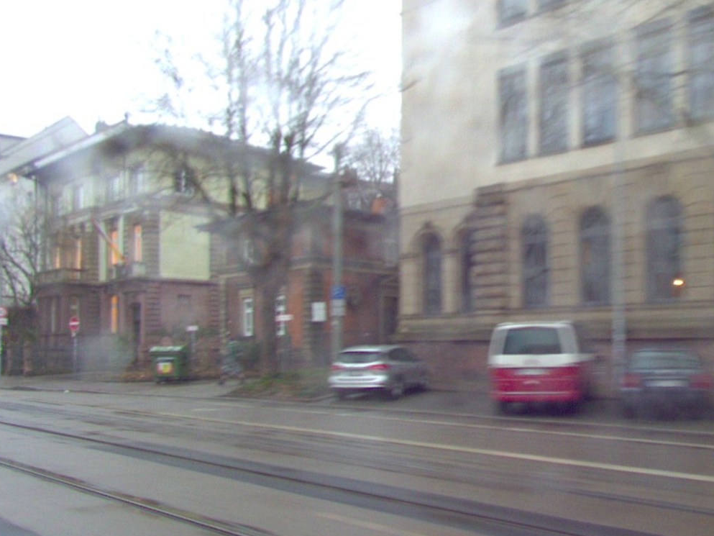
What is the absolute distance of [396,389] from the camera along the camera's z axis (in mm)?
19769

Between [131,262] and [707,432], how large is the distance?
3765cm

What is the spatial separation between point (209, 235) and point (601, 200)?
76.8 feet

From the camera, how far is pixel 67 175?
51.8 metres

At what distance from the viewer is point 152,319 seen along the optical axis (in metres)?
42.2

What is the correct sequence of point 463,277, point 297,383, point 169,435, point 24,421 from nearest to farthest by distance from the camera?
point 169,435 < point 24,421 < point 297,383 < point 463,277

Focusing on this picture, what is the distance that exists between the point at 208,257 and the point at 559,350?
108ft

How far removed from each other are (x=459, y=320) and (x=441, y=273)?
189cm

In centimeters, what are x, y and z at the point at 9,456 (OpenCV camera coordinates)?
(-460, 249, 1045)

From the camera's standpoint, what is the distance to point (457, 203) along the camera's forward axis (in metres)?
26.0

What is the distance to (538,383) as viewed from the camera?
47.1ft

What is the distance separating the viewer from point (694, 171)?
18.5m

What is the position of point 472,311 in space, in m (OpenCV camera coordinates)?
(4.18, 1.52, 25.66)

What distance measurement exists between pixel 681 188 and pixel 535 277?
5.57 meters

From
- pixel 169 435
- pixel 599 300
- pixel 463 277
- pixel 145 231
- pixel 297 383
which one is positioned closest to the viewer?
pixel 169 435

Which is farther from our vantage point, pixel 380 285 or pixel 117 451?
pixel 380 285

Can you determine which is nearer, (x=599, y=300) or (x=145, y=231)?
(x=599, y=300)

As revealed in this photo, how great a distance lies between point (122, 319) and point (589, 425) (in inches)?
1401

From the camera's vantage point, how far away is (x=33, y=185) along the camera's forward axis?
54197 millimetres

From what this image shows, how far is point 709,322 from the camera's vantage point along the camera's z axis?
17.7m

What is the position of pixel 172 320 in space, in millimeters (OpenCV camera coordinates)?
(-10212, 2967, 43023)

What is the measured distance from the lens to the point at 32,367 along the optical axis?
4391 centimetres

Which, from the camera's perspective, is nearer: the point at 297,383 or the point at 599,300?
the point at 599,300
